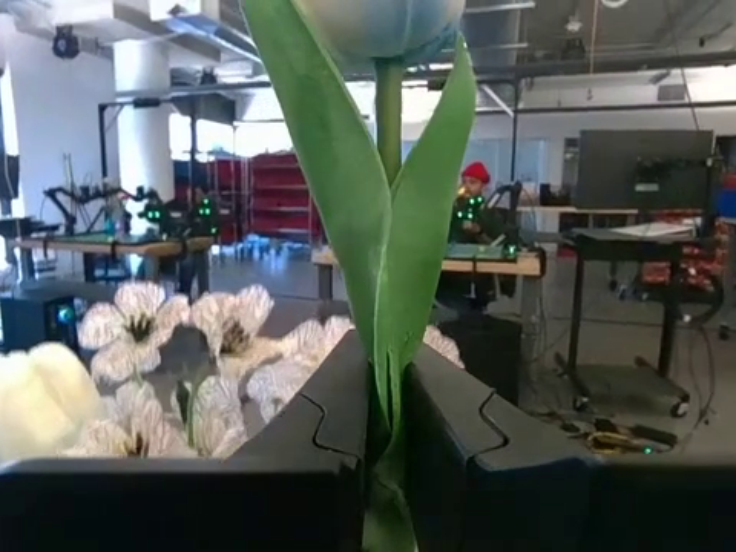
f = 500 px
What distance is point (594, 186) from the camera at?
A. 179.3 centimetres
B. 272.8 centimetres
B

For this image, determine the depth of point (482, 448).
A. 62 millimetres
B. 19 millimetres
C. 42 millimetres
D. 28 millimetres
A

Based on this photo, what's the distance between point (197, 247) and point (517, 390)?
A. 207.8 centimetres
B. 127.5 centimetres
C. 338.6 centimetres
A

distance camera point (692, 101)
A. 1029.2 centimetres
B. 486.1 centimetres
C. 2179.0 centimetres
B

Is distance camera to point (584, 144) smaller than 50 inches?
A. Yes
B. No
B

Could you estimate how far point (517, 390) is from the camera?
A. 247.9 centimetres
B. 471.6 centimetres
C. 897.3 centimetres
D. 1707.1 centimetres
A

